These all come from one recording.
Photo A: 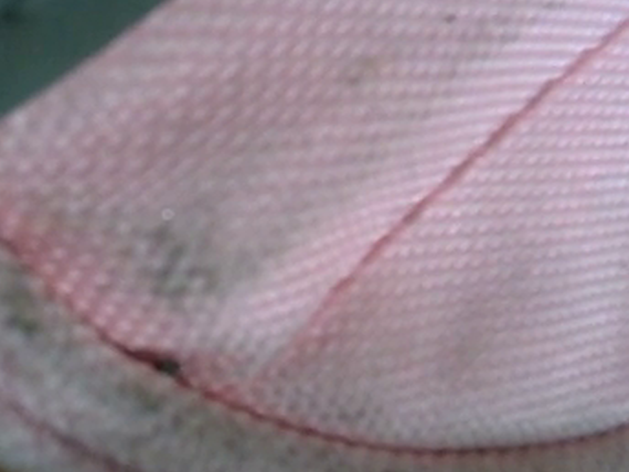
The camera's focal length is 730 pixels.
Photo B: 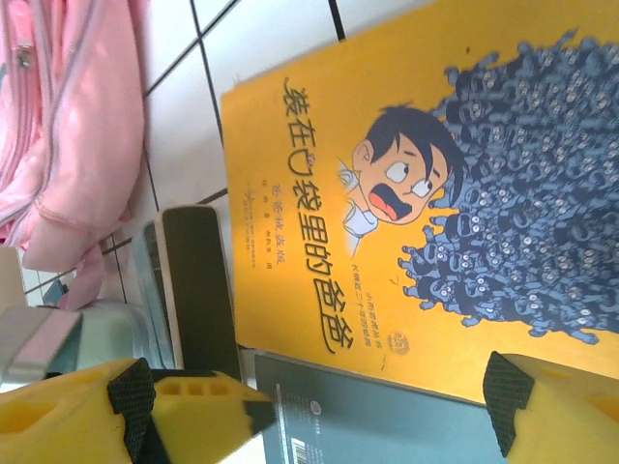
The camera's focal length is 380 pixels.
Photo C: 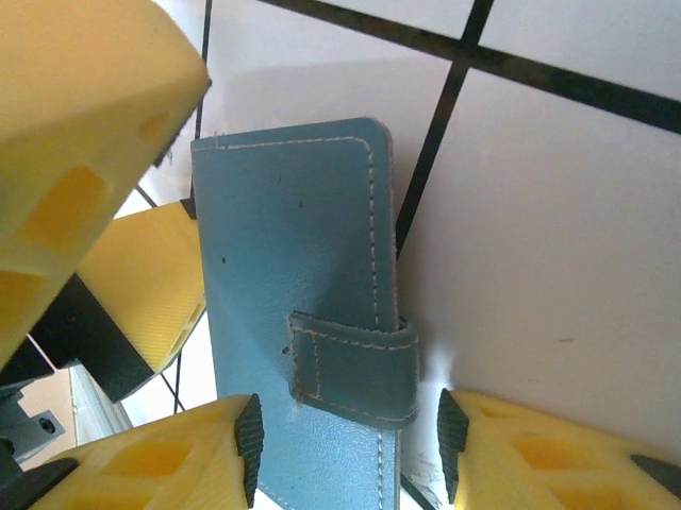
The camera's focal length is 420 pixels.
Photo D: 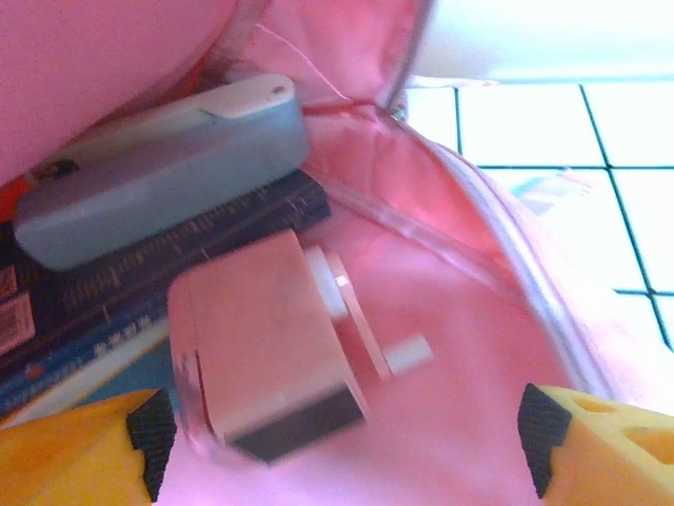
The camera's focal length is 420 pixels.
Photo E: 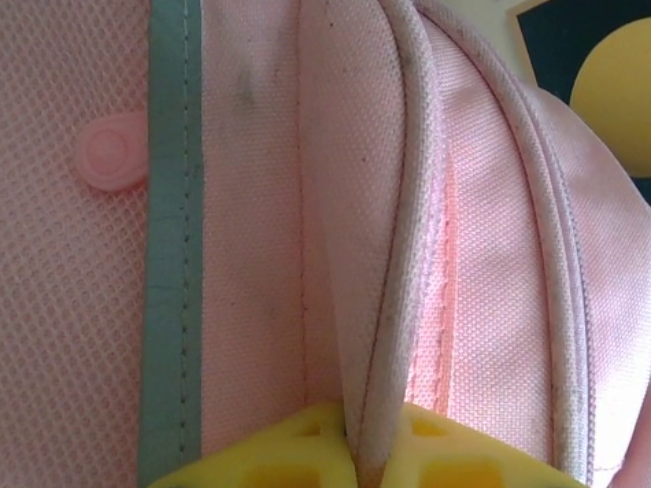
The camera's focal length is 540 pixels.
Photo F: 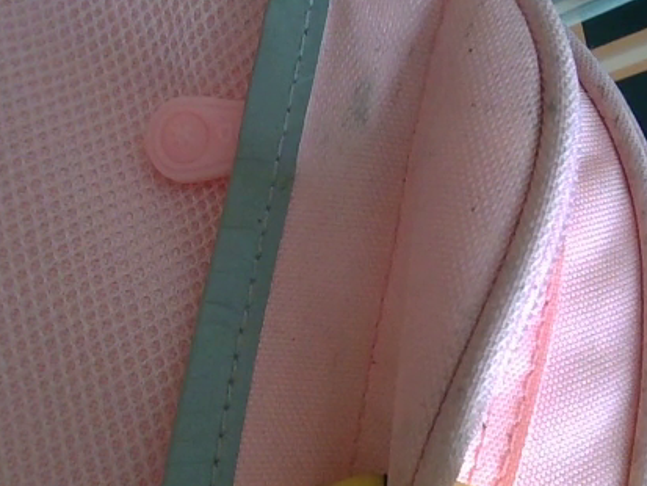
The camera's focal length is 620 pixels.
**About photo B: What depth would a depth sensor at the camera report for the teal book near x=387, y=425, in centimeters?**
16.5 cm.

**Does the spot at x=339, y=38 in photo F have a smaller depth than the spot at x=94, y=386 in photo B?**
No.

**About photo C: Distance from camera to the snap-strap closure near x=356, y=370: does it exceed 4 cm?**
Yes.

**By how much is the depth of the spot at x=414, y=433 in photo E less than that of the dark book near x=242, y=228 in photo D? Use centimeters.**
13.2 cm.

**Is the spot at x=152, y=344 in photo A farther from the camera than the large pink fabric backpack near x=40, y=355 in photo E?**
No.

